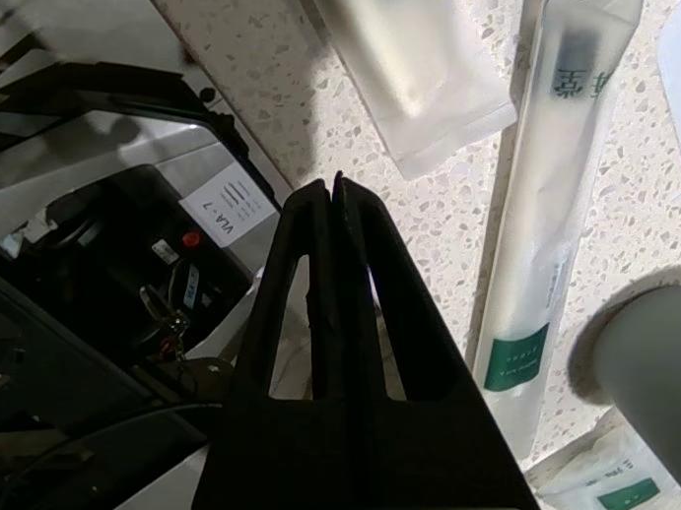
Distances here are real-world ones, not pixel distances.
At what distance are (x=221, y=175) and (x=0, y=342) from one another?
2.066 ft

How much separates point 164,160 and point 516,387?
26.52 inches

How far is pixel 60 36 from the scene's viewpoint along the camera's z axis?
94.7cm

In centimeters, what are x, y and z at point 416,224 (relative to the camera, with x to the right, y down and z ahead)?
(2.6, -1.1, 22.9)

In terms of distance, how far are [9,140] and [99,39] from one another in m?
0.261

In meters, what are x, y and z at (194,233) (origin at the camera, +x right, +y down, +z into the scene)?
(-0.215, -0.031, 0.922)

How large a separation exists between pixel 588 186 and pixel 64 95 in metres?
0.757

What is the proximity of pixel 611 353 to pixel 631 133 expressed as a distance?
97 mm

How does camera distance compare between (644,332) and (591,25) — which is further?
(644,332)

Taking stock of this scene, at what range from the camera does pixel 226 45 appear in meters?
0.175

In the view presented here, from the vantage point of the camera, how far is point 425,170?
0.704 feet

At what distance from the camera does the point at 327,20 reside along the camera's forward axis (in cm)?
17.5

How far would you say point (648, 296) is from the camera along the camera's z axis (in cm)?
28.8

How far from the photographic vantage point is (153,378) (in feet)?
1.138

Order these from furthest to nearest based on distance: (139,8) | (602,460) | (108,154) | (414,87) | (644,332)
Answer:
(139,8)
(108,154)
(602,460)
(644,332)
(414,87)

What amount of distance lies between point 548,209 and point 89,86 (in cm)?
76.5

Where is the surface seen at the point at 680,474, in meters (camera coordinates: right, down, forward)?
(0.126, 0.082, 0.254)

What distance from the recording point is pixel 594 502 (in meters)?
0.353

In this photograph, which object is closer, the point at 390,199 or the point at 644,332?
the point at 390,199

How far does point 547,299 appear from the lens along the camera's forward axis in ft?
0.843

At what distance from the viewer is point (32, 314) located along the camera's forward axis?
28.0 cm

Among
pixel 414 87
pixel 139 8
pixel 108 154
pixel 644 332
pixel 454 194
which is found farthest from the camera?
pixel 139 8

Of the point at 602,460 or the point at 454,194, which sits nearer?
the point at 454,194
